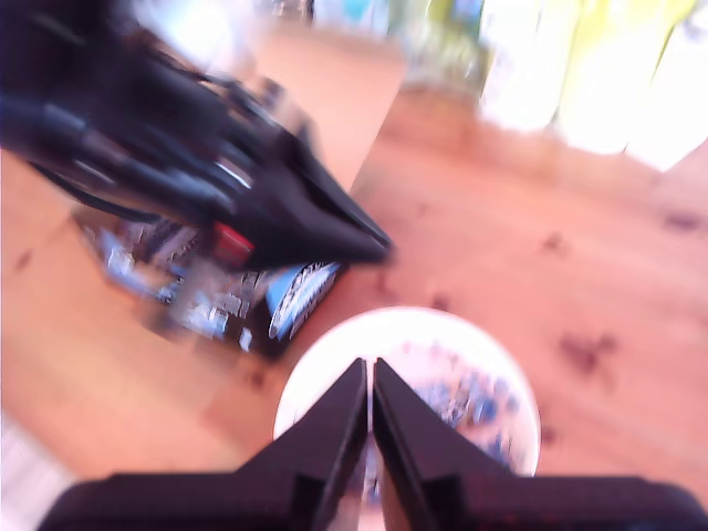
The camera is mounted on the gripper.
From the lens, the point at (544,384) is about 16.9 in away.
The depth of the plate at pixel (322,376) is 16.4 in.
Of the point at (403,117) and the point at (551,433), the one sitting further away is the point at (403,117).
